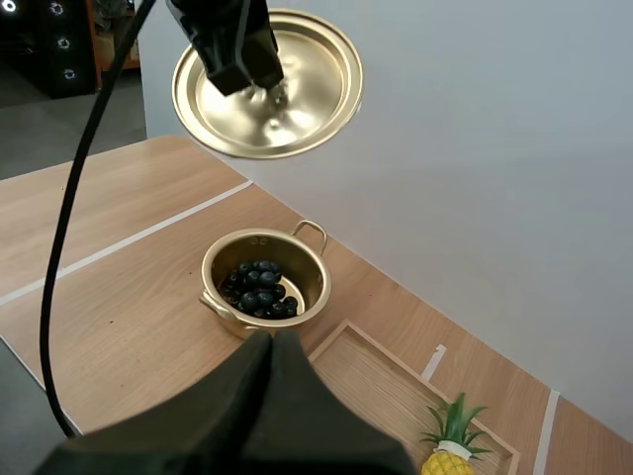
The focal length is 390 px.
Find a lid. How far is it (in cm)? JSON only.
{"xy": [297, 99], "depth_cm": 34.4}
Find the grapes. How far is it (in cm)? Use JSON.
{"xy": [257, 289], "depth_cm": 49.5}
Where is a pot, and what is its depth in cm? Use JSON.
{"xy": [297, 265], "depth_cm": 56.1}
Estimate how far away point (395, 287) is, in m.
0.632
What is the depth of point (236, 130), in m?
0.336
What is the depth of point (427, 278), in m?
0.602
